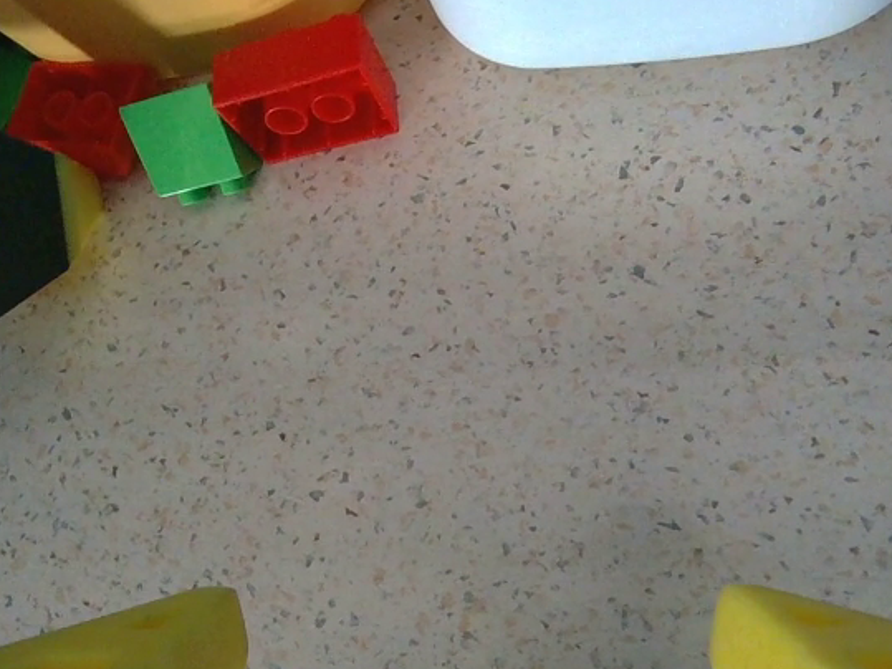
fingertip plane to the red lego brick near (x=302, y=91) (mm) = 144
offset from gripper axis to the green lego near (x=191, y=153) (mm) = 89 left; 46 up
tool tip to the green lego near (x=191, y=153) along axis (mm) = 144
Vertical direction from the gripper axis to the red lego brick near (x=302, y=91) in wrist view = up
